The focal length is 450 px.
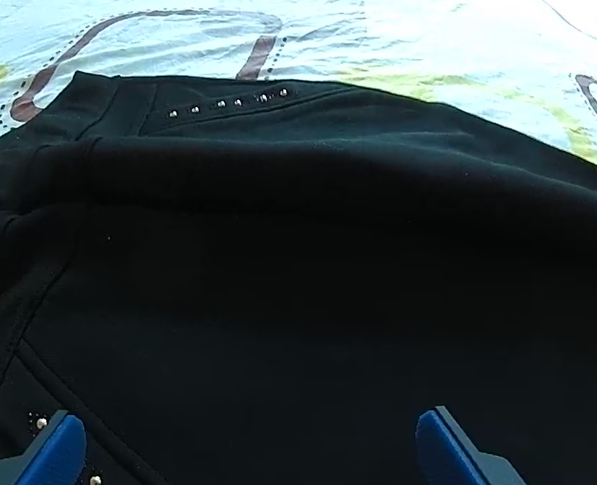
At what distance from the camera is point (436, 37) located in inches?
17.80

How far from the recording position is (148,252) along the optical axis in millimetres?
204

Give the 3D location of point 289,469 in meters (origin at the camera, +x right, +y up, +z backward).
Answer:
(-0.002, -0.083, -0.149)

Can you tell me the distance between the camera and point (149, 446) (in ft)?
0.488

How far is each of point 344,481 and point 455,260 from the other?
0.394ft

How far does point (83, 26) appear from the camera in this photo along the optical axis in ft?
1.403

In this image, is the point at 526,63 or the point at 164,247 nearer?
the point at 164,247

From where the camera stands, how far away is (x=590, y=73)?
1.613 ft

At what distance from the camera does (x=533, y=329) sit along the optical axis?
19.8cm

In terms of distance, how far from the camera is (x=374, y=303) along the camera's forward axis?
19.9 centimetres

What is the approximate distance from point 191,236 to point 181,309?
3.9 cm

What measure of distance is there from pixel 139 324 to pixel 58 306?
4.2 centimetres

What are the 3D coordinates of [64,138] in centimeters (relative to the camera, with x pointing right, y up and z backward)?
(-15.4, 7.4, -26.5)

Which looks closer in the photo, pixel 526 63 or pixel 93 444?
pixel 93 444

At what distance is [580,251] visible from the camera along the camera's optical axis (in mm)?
217

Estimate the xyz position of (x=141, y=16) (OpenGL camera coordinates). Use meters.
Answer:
(-0.170, 0.263, -0.441)

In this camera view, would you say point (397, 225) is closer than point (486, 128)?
Yes

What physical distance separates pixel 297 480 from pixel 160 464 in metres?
0.052

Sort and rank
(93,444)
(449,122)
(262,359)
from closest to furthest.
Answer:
(93,444) → (262,359) → (449,122)

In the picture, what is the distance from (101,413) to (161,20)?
425 millimetres

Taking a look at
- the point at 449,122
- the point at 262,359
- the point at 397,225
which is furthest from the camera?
the point at 449,122

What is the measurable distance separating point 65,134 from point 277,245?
0.577 feet

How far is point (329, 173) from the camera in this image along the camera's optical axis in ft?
0.696
